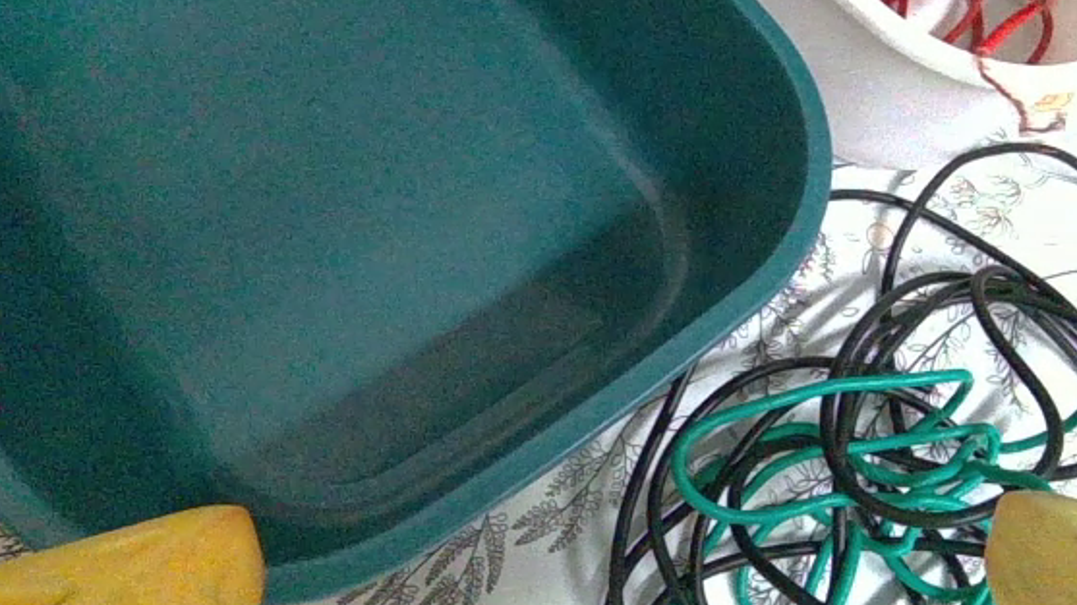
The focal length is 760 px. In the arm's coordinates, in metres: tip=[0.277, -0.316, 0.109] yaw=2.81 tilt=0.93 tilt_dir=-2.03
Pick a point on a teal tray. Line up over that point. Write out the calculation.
Teal tray: at (372, 147)
Going straight down, the gripper lands at: (554, 585)
Error right in the image: about -0.054 m
Error up in the image: about 0.110 m
Image right, in the arm's axes = (cos(yaw), sin(yaw)) = (cos(2.81), sin(2.81)) = (-0.946, 0.326)
Image up, in the arm's axes = (-sin(yaw), cos(yaw)) = (-0.326, -0.946)
Move = error right * image right + error up * image up = -0.054 * (-0.946, 0.326) + 0.110 * (-0.326, -0.946) = (0.015, -0.122) m
Target = tip + move = (0.277, -0.316) + (0.015, -0.122) = (0.292, -0.438) m
Distance to move = sqrt(0.015^2 + (-0.122)^2) = 0.123 m
Lined up to begin with (within 0.02 m)? 0.123 >= 0.02, so no
